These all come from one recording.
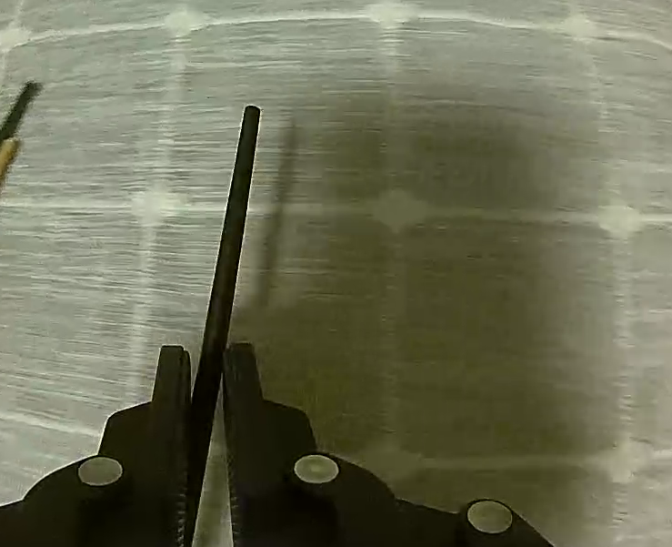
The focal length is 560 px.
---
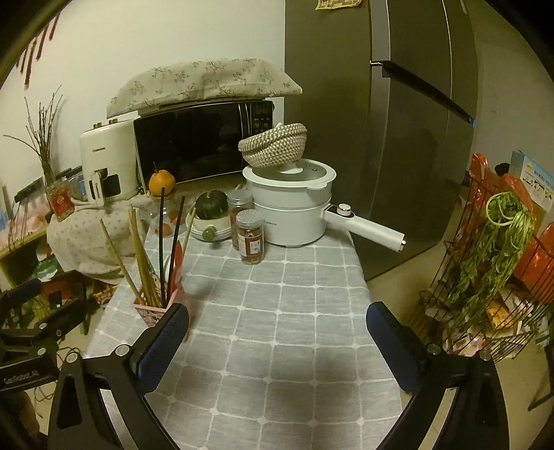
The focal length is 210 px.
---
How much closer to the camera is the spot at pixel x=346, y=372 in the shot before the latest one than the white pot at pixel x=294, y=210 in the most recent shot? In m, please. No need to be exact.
0.32
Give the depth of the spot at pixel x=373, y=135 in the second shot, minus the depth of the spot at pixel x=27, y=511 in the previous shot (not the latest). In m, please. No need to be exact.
0.42
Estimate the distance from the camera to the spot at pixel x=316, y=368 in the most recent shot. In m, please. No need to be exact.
0.30
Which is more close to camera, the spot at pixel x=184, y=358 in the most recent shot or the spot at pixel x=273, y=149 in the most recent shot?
spot at pixel x=184, y=358 in the most recent shot
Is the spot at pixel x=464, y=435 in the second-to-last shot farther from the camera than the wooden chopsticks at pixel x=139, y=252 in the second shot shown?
no
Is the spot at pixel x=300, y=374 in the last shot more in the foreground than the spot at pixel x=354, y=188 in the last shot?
yes
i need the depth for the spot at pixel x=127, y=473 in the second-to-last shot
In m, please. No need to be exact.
0.08
